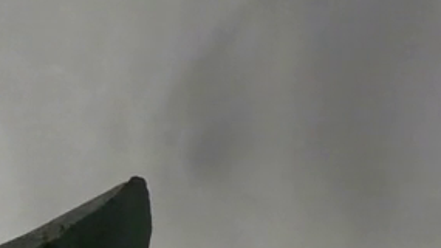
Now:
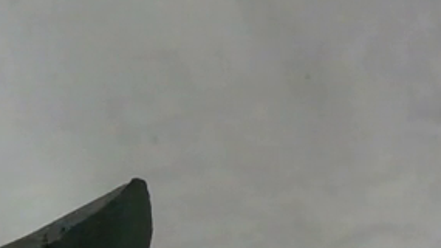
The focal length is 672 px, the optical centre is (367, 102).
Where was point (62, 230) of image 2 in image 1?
on the gripper
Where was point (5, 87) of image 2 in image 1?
out of view
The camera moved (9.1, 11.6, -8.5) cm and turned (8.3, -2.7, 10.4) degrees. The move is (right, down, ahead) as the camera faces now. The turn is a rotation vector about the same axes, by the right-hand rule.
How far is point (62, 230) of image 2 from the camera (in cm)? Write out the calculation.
Match in image 1: it moves with the camera, so can't triangulate
Depth: about 10.8 cm
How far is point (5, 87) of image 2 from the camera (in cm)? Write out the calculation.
Match in image 1: out of view, so can't triangulate
Depth: about 25.9 cm
